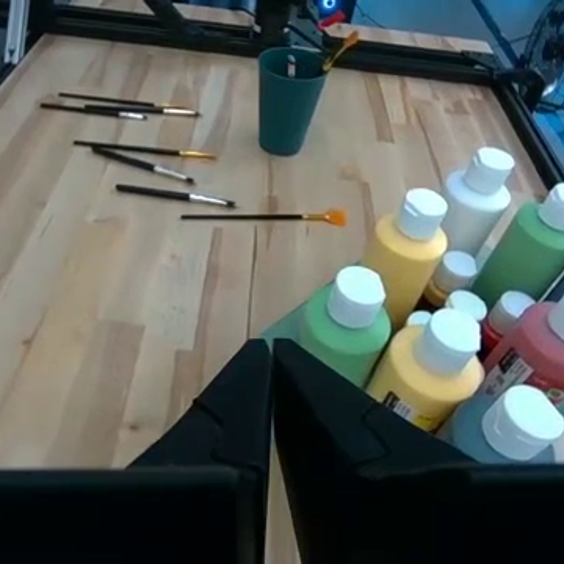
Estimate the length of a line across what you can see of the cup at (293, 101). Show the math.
Physical size ≈ 6.6 cm
Edges: (259, 101), (317, 101)
Size in pixels = 317 − 259 = 58 px
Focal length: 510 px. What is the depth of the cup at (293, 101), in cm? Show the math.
Depth = focal length × physical size ÷ size in pixels = 510 × 6.6 ÷ 58 = 58.0 cm
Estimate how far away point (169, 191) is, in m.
0.558
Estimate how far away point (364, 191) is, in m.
0.593
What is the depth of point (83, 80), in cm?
71.0
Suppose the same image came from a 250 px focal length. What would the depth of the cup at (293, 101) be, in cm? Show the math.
Depth = focal length × physical size ÷ size in pixels = 250 × 6.6 ÷ 58 = 28.4 cm
